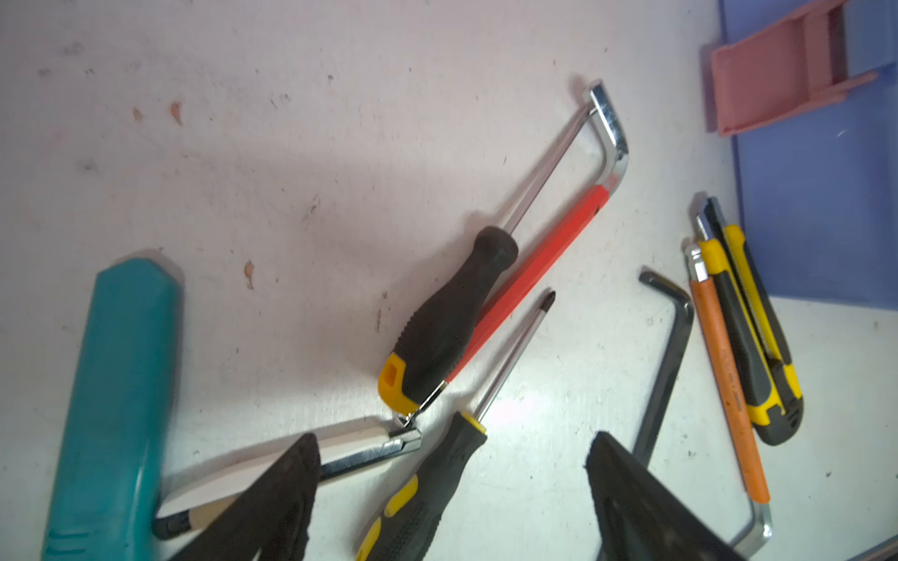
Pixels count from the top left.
1. Sweeping a ruler's edge bottom-to-top across the picture, which object does it meet first, the red mini hacksaw located at 544,262 or the teal handle located at 116,403?
A. the red mini hacksaw
B. the teal handle
B
2. Turn this photo 90° to the right: does the red mini hacksaw located at 544,262 end up below or above the teal handle located at 116,403?
A. below
B. above
A
3. With the origin at the red mini hacksaw located at 544,262 and x increasing to the right in the image, is the teal handle located at 116,403's x coordinate negative or positive?
A. negative
B. positive
A
